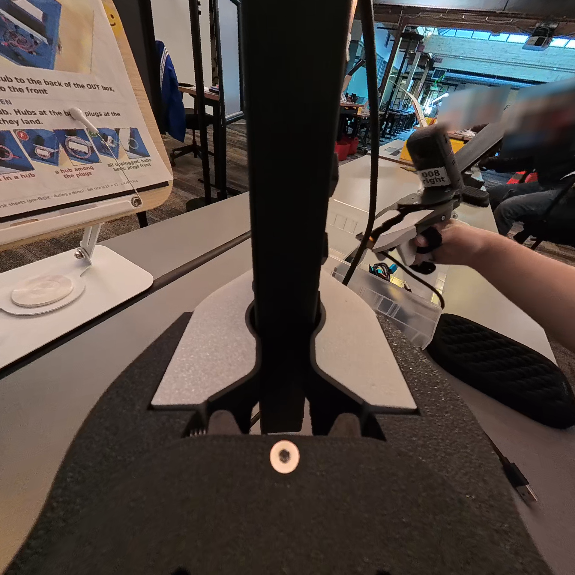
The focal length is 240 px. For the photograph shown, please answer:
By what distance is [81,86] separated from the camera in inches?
9.42

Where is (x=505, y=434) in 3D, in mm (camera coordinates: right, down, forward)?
(253, 170, 281)

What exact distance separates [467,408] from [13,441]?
0.334 meters

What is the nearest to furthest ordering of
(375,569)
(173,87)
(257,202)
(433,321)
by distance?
(375,569)
(257,202)
(433,321)
(173,87)

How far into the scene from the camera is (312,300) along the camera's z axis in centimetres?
7.9

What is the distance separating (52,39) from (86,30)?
0.118 feet

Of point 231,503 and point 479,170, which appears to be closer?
point 231,503

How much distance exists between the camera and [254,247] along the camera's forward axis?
0.069m

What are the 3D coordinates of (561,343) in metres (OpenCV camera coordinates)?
(0.376, 0.077, 0.332)

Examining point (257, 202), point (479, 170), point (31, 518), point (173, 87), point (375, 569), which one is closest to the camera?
point (375, 569)

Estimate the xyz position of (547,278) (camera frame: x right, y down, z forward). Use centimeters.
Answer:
(34.3, -1.2, 32.0)

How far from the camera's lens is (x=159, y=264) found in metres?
0.418

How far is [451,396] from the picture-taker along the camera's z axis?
2.59 inches

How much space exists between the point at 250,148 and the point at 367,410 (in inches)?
2.78

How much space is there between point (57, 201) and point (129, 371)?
0.260 meters

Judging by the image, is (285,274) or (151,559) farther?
(285,274)

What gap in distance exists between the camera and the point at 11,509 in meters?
0.178

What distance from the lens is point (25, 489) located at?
187mm

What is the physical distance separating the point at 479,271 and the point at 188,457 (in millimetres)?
451

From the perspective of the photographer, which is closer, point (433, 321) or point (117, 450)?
point (117, 450)

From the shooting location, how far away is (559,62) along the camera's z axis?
4.563m

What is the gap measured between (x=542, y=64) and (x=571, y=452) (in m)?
7.811

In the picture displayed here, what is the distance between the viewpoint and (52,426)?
221 mm
